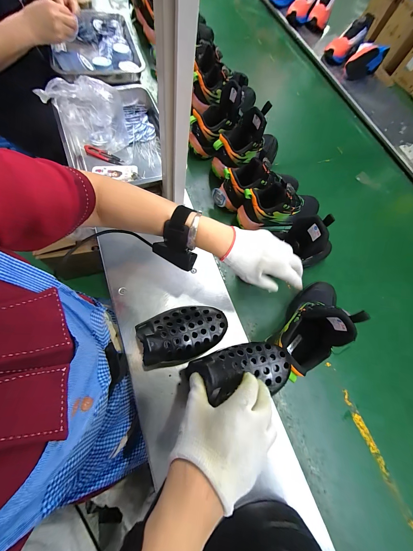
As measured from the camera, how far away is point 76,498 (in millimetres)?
349

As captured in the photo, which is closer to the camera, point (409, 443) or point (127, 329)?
point (127, 329)

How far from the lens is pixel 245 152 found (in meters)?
0.567

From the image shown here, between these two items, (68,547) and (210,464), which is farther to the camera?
(68,547)

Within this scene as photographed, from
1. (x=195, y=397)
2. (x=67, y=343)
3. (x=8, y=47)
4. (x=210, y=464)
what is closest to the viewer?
(x=210, y=464)

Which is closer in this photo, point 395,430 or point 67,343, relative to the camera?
point 67,343

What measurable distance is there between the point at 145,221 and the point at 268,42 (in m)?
1.381

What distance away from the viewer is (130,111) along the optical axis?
61.2cm

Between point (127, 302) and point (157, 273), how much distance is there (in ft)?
0.281

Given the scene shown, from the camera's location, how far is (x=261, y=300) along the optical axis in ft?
1.731

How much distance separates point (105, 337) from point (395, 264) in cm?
77.6

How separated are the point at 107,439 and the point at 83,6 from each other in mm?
1274

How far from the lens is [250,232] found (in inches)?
13.13

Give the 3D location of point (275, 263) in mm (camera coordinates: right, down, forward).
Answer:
(100, -18, 314)

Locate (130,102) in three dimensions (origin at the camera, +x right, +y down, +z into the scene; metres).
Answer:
(-0.221, -0.504, 0.632)

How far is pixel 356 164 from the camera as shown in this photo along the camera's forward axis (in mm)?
763

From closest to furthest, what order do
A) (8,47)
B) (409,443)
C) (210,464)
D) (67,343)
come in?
(210,464)
(67,343)
(409,443)
(8,47)

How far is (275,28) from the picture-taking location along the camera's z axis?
1.069 m

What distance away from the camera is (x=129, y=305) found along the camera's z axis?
439 millimetres

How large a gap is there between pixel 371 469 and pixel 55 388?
1.887 feet

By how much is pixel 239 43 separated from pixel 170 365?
4.439 feet

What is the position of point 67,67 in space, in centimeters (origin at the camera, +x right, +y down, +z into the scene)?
(-41.4, -61.6, 64.4)

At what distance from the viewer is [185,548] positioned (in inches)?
6.88
